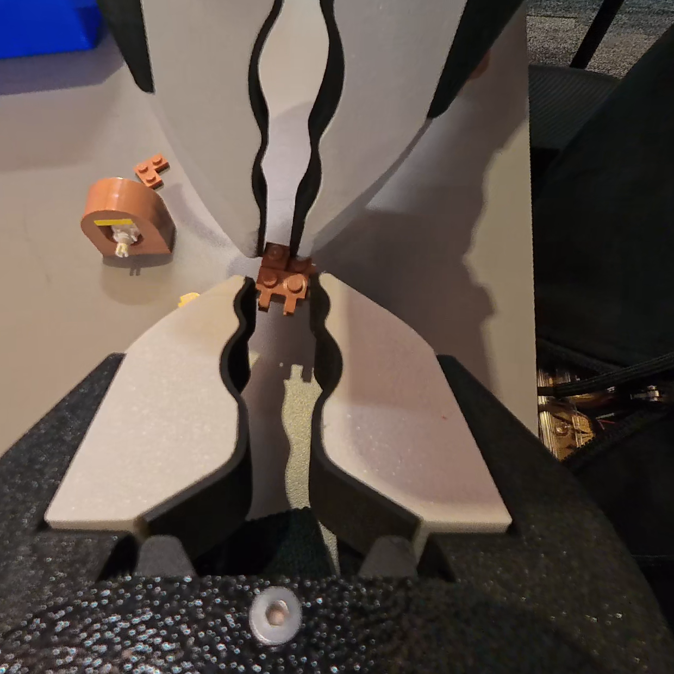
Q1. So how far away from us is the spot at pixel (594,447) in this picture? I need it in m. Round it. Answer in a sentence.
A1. The spot at pixel (594,447) is at a depth of 0.19 meters.

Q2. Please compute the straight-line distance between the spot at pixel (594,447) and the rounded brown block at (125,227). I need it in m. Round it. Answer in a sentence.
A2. Taking depth into account, the spot at pixel (594,447) and the rounded brown block at (125,227) are 0.21 meters apart.

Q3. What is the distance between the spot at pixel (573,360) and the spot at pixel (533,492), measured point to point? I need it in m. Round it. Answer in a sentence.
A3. Measured in 3D, the distance from the spot at pixel (573,360) to the spot at pixel (533,492) is 0.15 meters.

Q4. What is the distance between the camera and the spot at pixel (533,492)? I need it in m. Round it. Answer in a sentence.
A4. Relative to the camera, the spot at pixel (533,492) sits at a depth of 0.07 meters.

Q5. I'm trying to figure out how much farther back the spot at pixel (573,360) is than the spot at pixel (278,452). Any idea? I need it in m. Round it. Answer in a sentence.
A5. Seen from the camera, the spot at pixel (573,360) lies further off than the spot at pixel (278,452) by about 0.05 meters.

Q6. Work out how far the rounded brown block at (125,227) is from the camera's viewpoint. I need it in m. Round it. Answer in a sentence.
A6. The rounded brown block at (125,227) sits 0.17 meters from the camera.

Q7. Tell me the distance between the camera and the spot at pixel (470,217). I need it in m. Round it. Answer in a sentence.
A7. The z-distance from the camera to the spot at pixel (470,217) is 0.20 meters.

